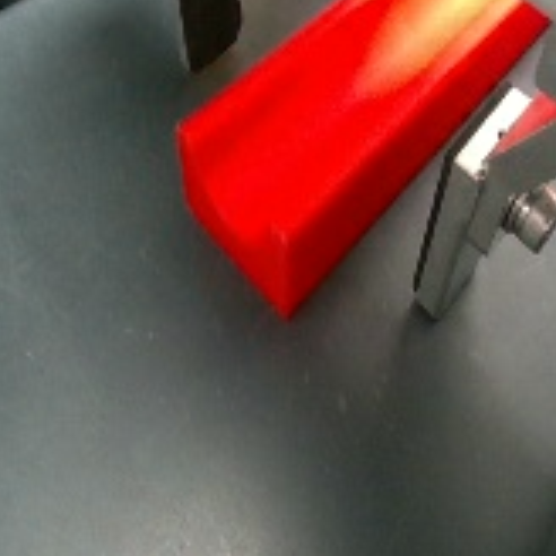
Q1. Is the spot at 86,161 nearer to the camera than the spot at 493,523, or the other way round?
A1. The spot at 493,523.

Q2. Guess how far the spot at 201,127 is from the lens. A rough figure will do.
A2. ~126 millimeters.

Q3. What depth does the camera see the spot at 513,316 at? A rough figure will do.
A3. ~129 millimeters.

